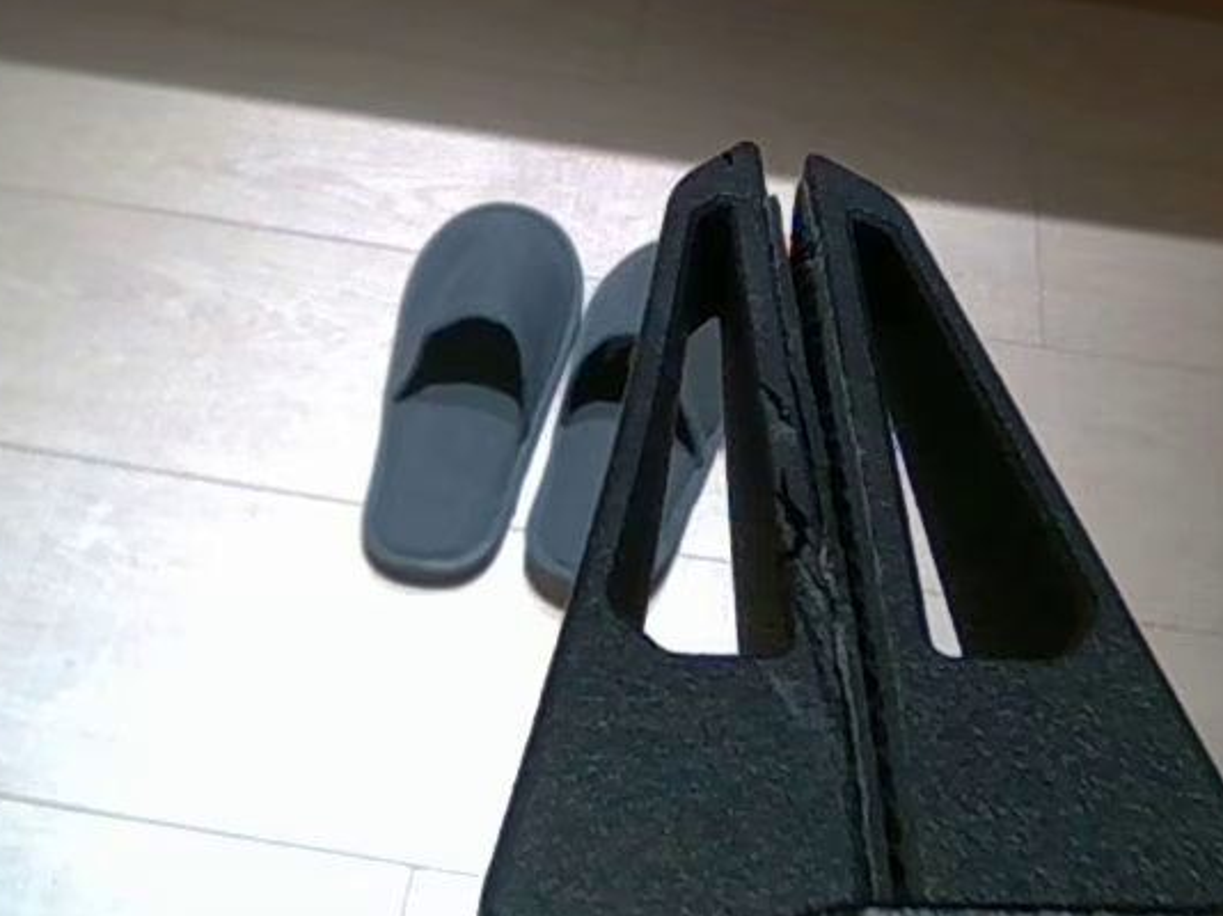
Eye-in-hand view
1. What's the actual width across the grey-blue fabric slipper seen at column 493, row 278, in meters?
0.095 m
